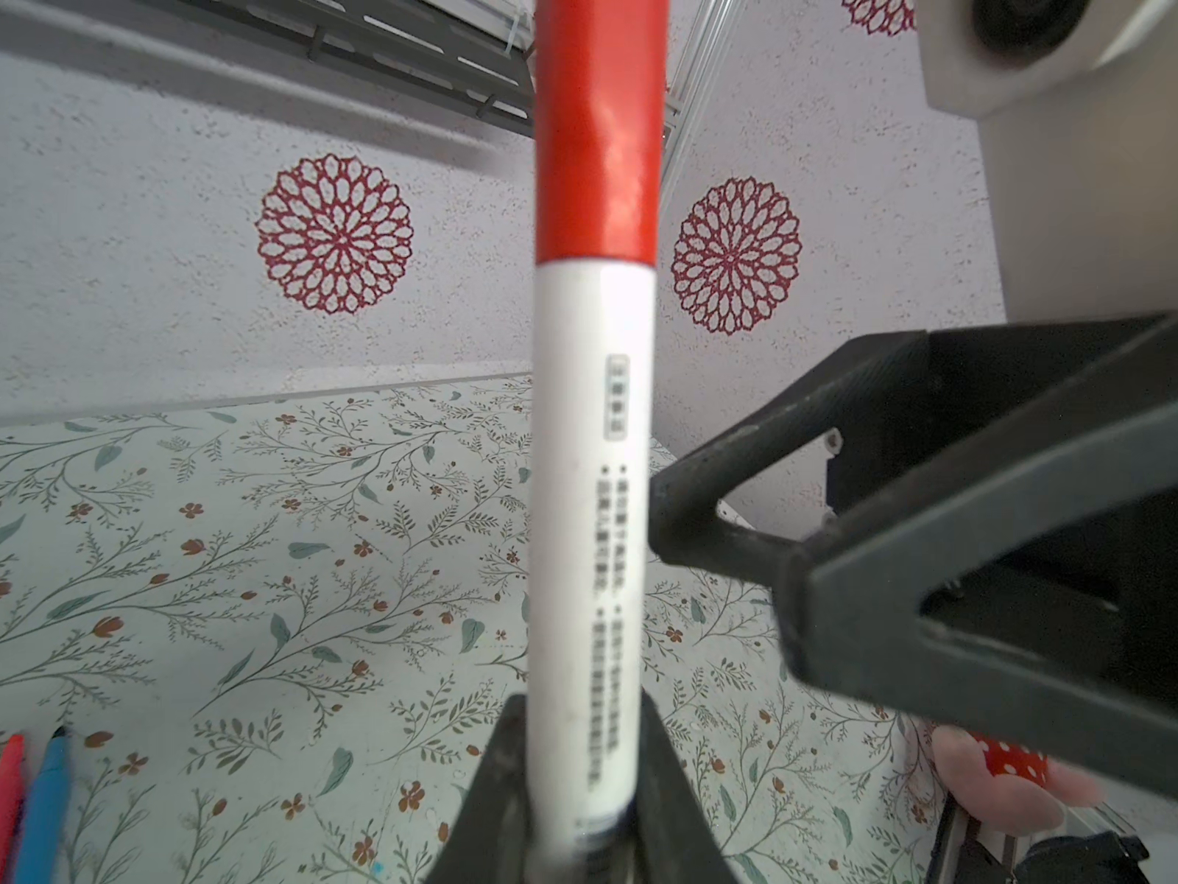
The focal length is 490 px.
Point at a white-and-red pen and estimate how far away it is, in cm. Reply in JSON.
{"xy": [602, 41], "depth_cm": 5.6}
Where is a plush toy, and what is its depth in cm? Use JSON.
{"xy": [1014, 787], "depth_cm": 43.3}
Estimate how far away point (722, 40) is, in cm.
69.5
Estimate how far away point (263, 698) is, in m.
0.337
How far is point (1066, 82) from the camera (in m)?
0.087
